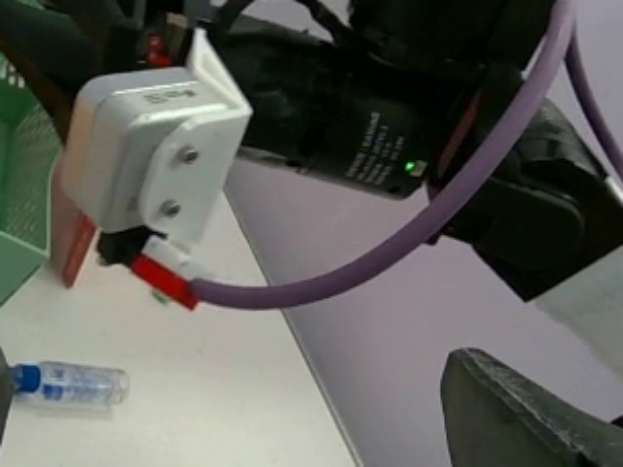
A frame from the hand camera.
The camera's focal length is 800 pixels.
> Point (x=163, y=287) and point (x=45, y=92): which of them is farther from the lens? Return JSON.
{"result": "point (x=45, y=92)"}
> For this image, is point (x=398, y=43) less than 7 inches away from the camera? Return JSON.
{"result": false}
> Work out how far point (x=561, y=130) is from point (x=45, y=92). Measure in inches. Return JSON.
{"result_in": 8.4}
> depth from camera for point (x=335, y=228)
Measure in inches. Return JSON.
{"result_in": 42.8}
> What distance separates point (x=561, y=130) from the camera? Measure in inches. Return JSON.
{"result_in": 13.7}
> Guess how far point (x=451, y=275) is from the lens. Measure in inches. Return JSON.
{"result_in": 39.0}
